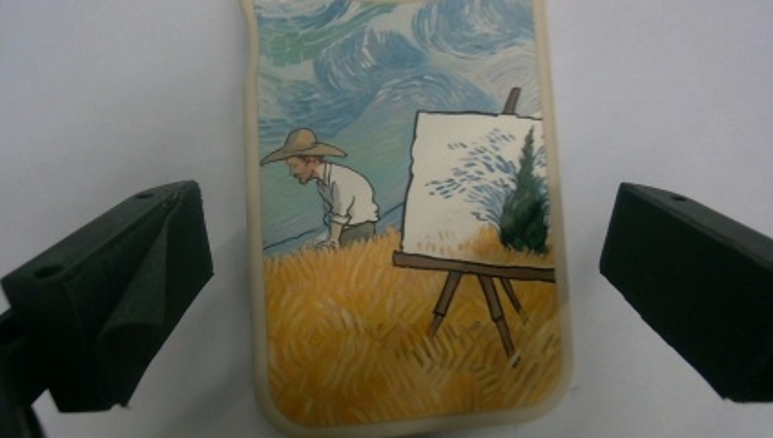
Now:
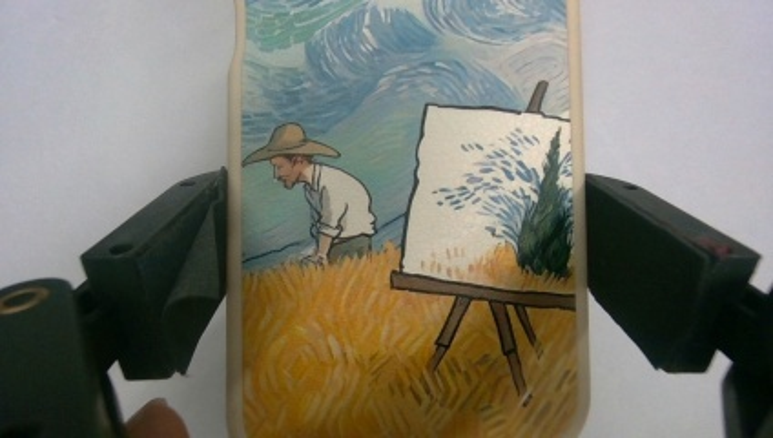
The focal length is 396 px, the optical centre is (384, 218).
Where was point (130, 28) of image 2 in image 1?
out of view
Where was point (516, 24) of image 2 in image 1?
moved
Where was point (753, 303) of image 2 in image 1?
on the gripper
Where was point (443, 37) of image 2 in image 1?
moved
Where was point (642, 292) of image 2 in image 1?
on the gripper
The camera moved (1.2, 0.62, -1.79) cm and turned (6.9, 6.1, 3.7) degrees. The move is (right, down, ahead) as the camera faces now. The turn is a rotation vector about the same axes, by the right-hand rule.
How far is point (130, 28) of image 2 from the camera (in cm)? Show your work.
In image 1: out of view, so can't triangulate
Estimated depth: about 16.0 cm
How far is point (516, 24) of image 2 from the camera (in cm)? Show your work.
In image 1: it moved, so can't triangulate
Estimated depth: about 8.7 cm
